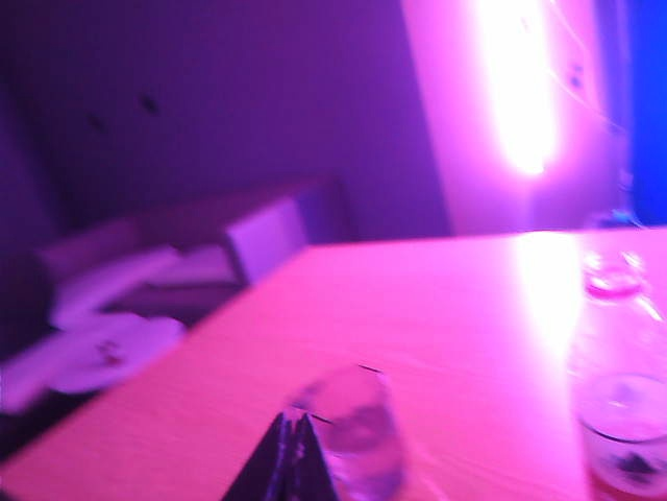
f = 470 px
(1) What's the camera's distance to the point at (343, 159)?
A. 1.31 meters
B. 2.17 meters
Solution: B
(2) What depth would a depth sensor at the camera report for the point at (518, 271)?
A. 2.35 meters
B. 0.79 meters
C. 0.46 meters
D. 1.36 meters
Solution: B
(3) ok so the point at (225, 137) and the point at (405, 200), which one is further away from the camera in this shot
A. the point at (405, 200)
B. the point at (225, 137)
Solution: B
